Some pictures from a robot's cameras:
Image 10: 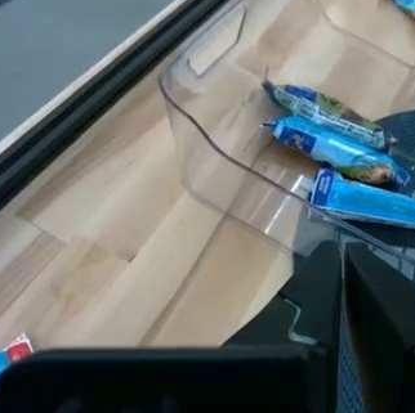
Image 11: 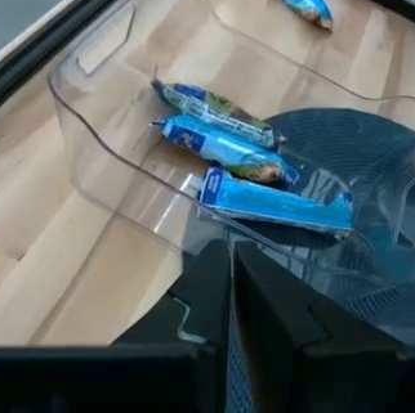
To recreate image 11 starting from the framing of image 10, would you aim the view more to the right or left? Right.
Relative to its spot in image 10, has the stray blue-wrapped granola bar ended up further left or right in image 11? Left.
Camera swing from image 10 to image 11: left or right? Right.
